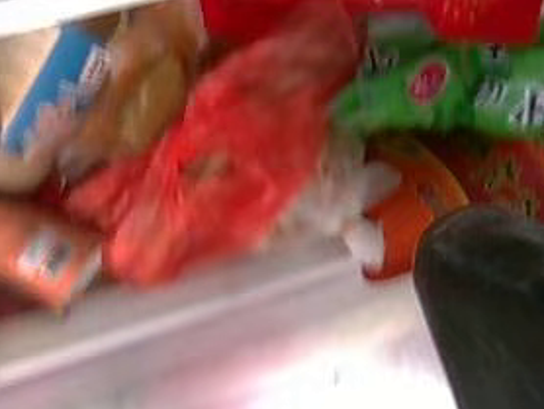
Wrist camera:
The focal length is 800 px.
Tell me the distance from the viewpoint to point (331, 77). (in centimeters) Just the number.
43.4

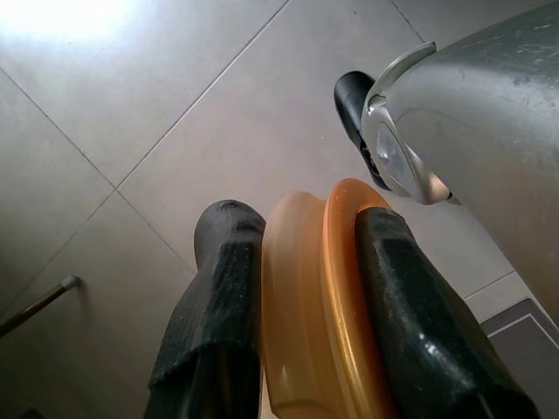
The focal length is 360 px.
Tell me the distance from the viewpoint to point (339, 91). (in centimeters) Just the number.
55.3

